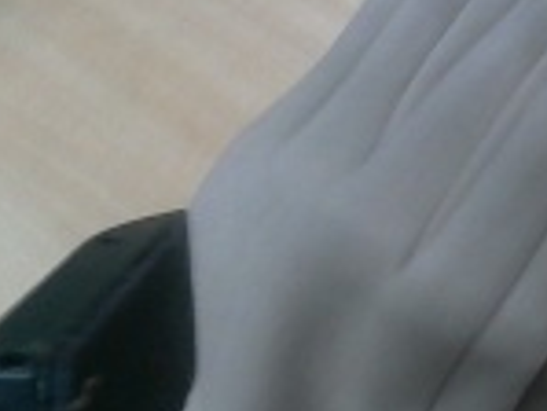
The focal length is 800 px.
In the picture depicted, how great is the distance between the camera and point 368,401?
5.75 inches

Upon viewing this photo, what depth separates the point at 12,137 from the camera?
9.55 inches

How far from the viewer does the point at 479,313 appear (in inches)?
5.57

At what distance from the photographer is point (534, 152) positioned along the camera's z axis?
14.7 cm

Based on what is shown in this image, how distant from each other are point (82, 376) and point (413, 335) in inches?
3.25

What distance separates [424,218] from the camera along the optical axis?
0.490 feet

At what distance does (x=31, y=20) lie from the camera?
10.32 inches

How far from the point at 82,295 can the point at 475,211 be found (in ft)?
0.283

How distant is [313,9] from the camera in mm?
221

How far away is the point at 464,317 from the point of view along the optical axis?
142 mm

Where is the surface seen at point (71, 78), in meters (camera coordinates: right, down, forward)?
(-0.057, -0.036, 0.244)

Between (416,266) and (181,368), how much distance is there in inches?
2.44

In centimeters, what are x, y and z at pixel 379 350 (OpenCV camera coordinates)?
(2.0, 2.7, 14.6)

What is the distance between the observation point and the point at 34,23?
261mm

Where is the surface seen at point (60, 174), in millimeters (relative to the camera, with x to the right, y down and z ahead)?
(-56, -8, 229)

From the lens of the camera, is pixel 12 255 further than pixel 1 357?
Yes

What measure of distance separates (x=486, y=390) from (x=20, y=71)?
175mm
